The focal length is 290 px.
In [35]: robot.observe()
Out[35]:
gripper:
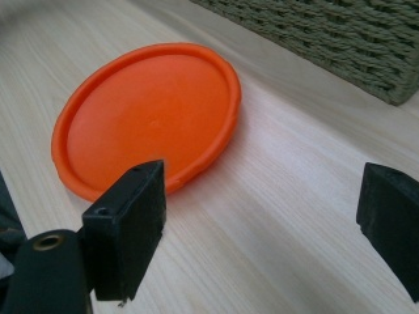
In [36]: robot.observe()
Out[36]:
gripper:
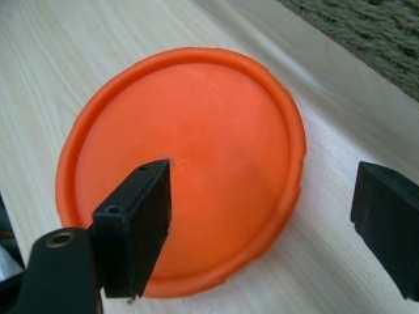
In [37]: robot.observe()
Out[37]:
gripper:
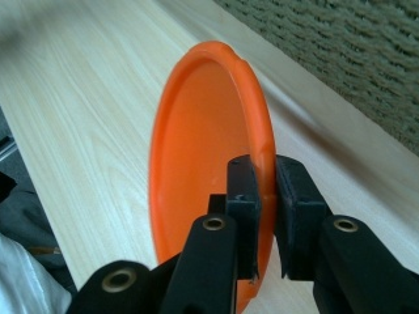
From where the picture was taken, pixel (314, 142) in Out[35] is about 0.189m away.
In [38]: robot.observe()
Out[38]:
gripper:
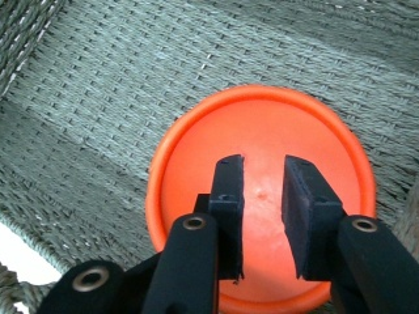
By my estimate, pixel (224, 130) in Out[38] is 0.203m from the camera.
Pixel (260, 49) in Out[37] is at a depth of 0.253m.
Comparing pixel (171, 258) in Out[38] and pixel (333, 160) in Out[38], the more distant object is pixel (333, 160) in Out[38].
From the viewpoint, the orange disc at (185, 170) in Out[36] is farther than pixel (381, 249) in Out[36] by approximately 0.097m.
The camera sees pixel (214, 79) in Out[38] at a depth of 0.245m.
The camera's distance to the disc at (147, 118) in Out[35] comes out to 0.235m.
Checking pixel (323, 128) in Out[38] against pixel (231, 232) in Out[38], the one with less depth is pixel (231, 232) in Out[38].
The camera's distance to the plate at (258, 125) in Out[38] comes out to 0.197m.
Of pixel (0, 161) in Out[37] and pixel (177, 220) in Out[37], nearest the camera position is pixel (177, 220) in Out[37].
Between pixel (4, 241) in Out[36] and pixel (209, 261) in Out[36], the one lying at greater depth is pixel (4, 241) in Out[36].
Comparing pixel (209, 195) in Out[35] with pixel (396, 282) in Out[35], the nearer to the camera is pixel (396, 282) in Out[35].
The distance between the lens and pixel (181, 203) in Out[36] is 0.170m.
